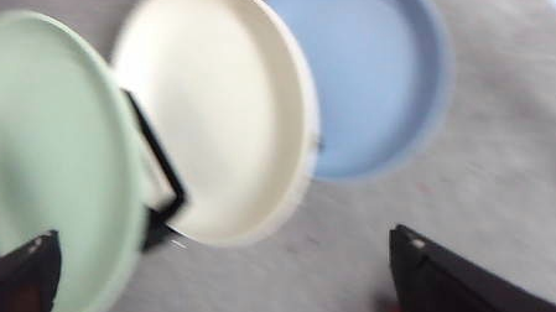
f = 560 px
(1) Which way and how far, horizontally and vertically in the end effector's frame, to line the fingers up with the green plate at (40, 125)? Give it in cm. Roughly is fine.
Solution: Left by 13 cm, down by 6 cm
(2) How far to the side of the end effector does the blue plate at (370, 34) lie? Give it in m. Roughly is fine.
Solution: Right by 0.13 m
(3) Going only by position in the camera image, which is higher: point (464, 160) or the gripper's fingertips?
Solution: Point (464, 160)
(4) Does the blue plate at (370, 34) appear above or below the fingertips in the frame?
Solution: Above
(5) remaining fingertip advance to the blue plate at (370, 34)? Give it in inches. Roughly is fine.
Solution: 16 in
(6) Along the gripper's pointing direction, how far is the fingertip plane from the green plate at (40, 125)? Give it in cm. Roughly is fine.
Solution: 25 cm
